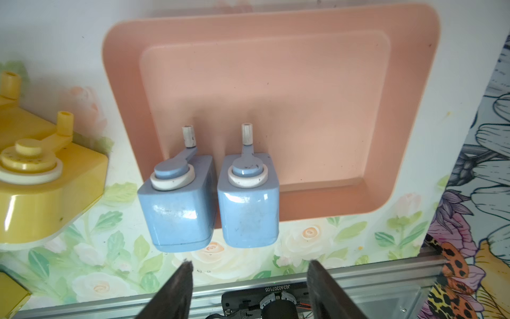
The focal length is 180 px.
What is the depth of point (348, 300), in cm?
6.7
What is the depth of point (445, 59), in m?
0.190
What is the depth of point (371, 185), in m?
0.225
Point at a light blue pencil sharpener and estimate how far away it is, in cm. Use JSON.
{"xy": [248, 185], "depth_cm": 14.4}
